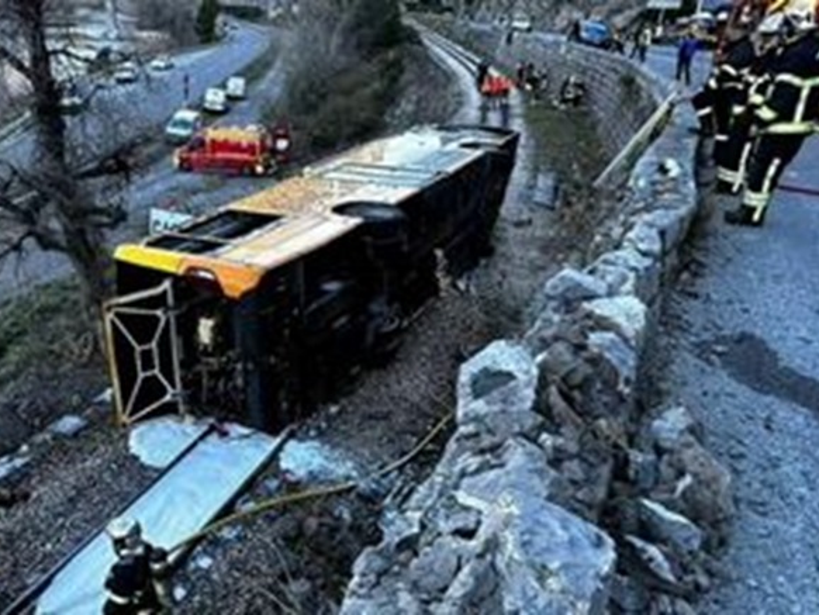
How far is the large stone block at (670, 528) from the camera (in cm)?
411.7
